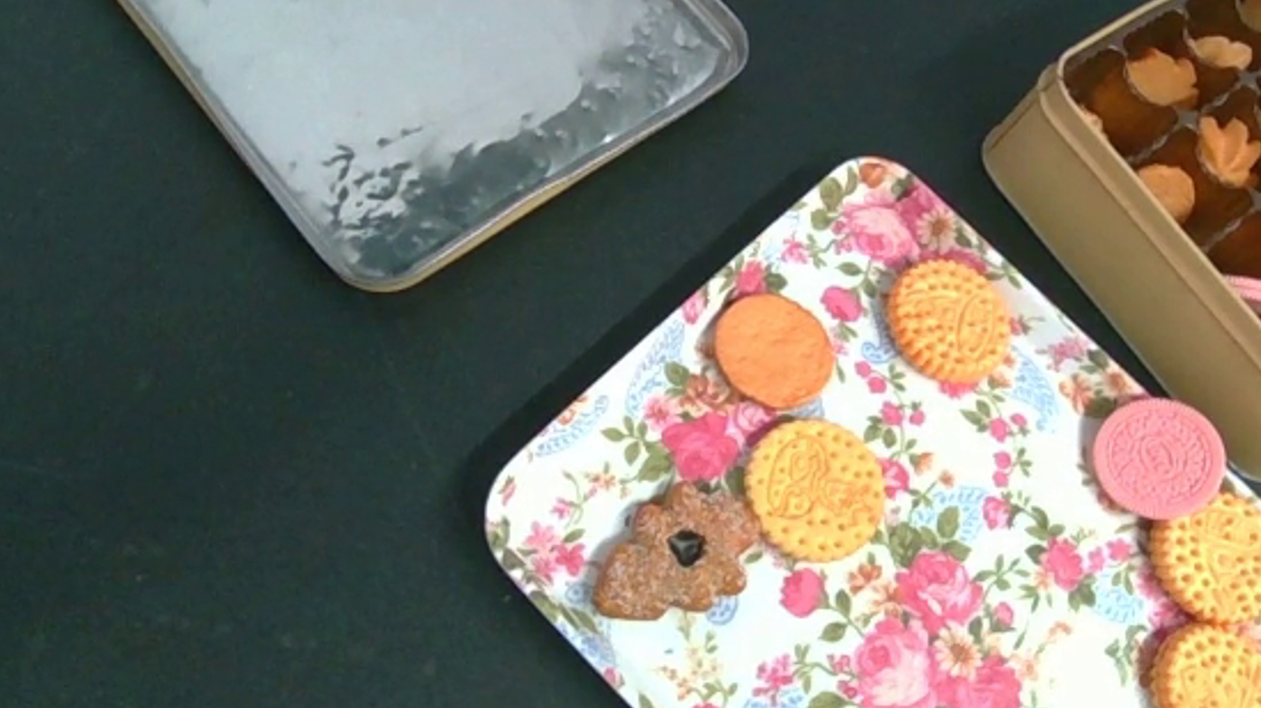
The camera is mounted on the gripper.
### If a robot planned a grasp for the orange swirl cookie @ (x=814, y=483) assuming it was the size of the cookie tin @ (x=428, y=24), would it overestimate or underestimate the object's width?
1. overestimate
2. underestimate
1

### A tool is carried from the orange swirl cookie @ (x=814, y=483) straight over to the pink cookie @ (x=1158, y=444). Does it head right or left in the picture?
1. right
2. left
1

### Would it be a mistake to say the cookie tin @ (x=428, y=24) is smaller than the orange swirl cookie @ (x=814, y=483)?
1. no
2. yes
2

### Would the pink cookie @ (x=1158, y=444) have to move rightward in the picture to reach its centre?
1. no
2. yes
1

